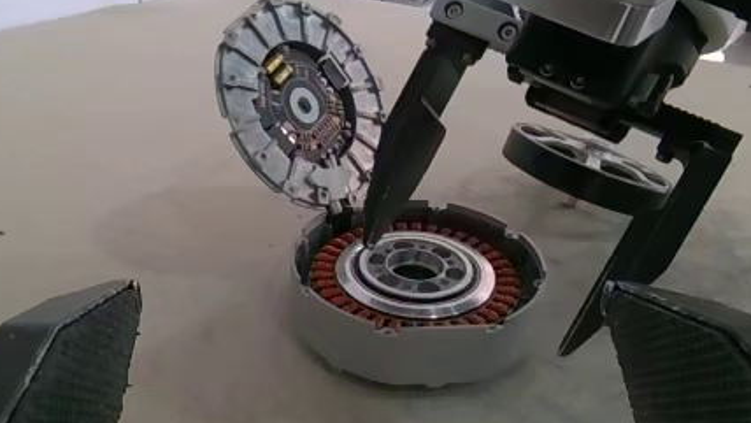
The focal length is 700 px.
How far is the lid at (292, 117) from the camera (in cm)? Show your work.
Physical size: about 6.6 cm
Opposite edges: (275, 189), (318, 11)
Size in the image = sqrt((318 - 275)^2 + (189 - 11)^2) = 183 px
Distance from the camera = focal length * physical size / size in the image = 700 * 6.6 / 183 = 25.2 cm
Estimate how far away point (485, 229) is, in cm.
27.1
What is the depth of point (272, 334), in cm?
25.3
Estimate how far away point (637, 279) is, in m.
0.208
